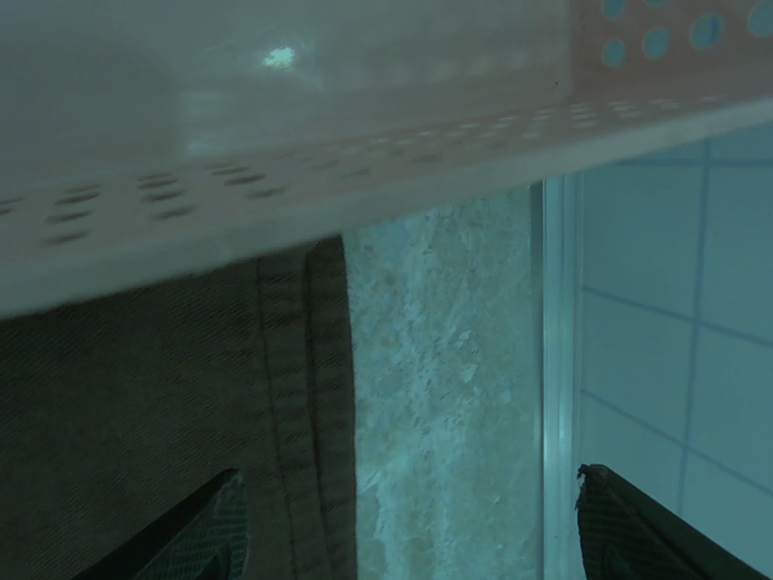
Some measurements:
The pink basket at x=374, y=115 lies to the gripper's left.
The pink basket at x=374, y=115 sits 6.2 inches from the camera.
